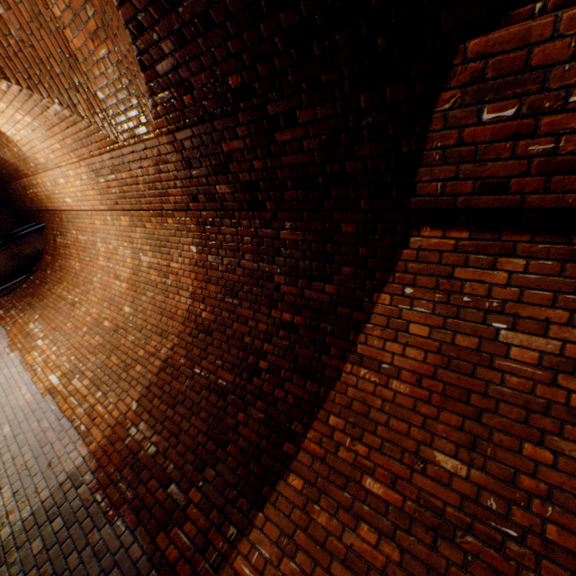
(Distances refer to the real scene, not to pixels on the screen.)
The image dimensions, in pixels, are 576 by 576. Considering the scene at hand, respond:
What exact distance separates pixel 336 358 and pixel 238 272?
154 centimetres

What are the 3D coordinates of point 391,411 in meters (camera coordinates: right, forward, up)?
(0.81, 2.24, -0.96)

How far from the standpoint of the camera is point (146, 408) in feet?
11.6

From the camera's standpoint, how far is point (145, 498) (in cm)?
271

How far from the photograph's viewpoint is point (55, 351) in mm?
5254

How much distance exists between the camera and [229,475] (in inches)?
103

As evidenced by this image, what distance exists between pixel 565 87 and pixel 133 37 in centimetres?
283

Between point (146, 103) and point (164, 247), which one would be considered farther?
point (164, 247)

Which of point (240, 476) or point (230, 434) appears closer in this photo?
point (240, 476)

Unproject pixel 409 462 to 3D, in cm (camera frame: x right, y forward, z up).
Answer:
(87, 207, -125)

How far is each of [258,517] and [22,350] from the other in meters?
6.06

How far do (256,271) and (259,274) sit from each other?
0.16ft

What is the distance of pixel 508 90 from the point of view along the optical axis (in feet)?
4.35

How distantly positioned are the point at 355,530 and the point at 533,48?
2.89 m

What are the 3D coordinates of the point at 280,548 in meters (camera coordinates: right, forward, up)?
(-0.06, 2.12, -1.91)

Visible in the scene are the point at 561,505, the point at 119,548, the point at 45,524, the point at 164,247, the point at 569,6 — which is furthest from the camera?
the point at 164,247

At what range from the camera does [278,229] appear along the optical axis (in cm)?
288

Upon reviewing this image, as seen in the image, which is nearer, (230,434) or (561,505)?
(561,505)

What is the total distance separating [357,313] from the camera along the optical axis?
250 cm

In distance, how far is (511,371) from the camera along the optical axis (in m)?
1.84

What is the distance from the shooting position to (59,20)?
301 centimetres

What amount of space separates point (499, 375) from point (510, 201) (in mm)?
1105

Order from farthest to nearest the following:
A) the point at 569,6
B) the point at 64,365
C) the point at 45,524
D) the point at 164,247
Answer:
1. the point at 64,365
2. the point at 164,247
3. the point at 45,524
4. the point at 569,6
